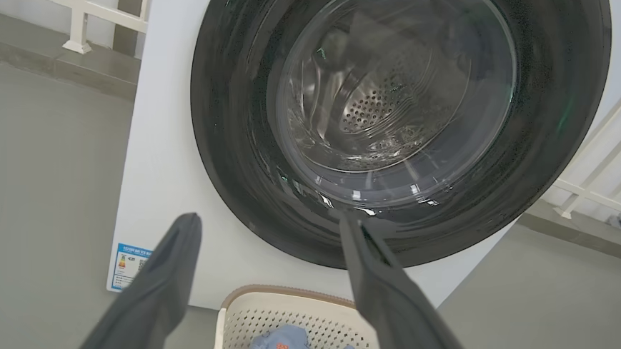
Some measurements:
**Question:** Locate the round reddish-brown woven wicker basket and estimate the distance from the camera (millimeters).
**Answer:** Not in this picture.

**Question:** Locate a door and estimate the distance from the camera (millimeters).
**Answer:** (224, 125), 380 mm

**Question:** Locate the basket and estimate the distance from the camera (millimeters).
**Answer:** (253, 310), 536 mm

